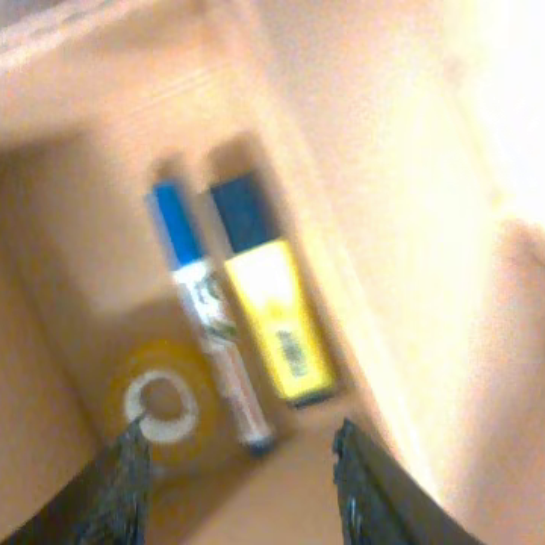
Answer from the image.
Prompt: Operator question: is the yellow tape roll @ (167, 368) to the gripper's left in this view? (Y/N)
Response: Y

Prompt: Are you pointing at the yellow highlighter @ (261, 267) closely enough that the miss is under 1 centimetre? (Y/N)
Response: N

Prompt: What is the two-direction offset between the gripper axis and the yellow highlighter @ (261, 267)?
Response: 0.6 centimetres right, 2.0 centimetres down

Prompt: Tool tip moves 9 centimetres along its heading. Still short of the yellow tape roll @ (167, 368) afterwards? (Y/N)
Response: Y

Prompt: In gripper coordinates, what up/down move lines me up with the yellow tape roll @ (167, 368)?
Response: 6.8 centimetres down

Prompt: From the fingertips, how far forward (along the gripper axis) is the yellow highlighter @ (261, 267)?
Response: Approx. 13.3 centimetres

